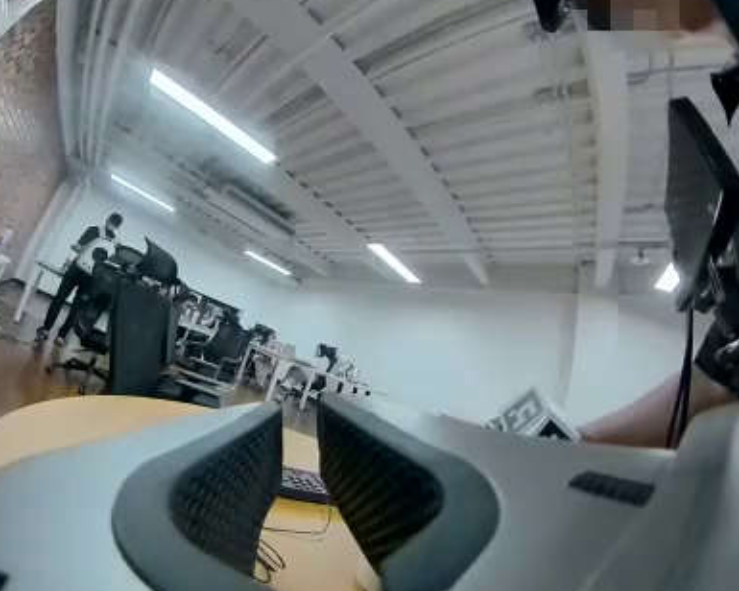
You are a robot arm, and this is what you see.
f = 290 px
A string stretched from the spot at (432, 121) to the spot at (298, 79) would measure 1.11 m.
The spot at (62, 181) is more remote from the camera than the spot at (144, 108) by 0.51 m.
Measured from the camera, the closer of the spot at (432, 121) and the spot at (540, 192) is the spot at (432, 121).
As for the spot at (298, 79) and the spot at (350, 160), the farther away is the spot at (350, 160).
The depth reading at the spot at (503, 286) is 4.10 m.
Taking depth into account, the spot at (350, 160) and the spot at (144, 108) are 2.46 m apart.
